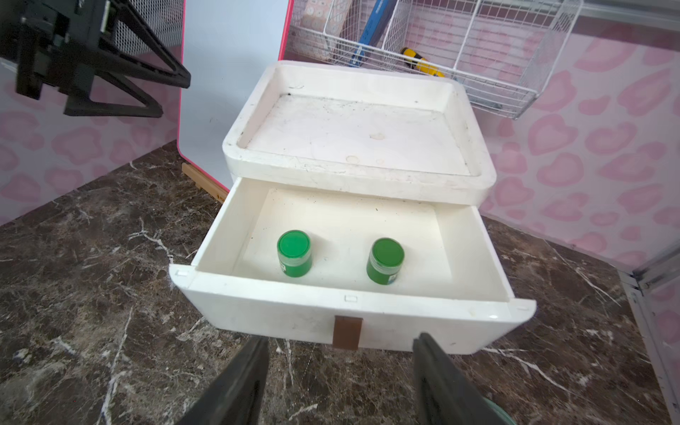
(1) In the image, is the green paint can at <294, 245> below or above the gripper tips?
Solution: In the image, the green paint can at <294, 245> is above the gripper tips.
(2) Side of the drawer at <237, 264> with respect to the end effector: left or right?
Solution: That's left.
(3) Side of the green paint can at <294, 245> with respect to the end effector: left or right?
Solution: That's left.
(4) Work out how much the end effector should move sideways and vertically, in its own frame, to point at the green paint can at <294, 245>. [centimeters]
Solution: Go 4.4cm left and 4.1cm down.
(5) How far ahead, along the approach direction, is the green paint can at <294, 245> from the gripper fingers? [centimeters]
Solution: It's 13.1cm.
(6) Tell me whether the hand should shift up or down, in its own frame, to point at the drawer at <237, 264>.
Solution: It's down.
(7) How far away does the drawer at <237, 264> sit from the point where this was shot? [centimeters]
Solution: Approximately 24.3cm.
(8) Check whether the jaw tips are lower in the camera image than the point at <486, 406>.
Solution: No.
